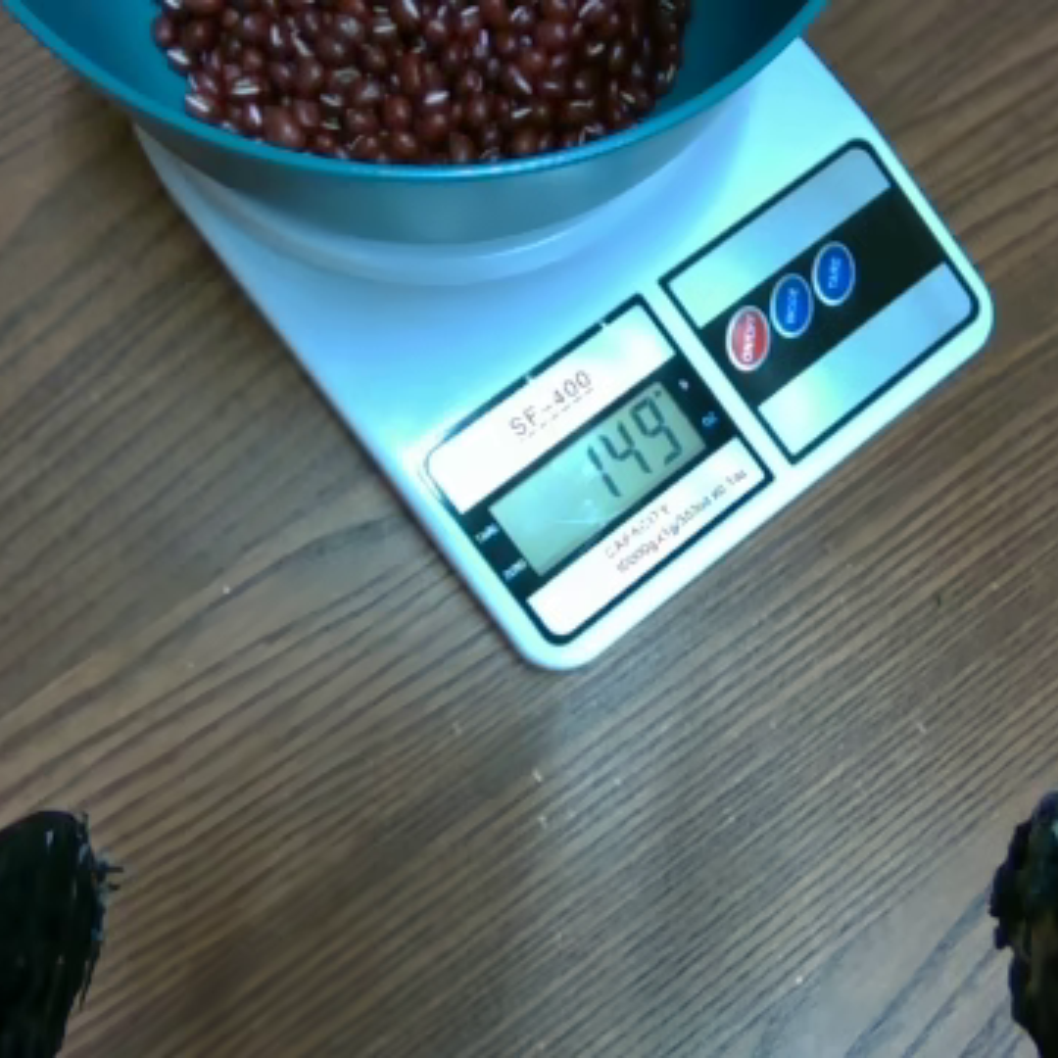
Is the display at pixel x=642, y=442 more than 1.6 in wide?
no
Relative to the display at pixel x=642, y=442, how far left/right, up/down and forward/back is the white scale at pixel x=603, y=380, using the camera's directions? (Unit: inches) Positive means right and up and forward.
[-0.4, 0.6, 0.0]
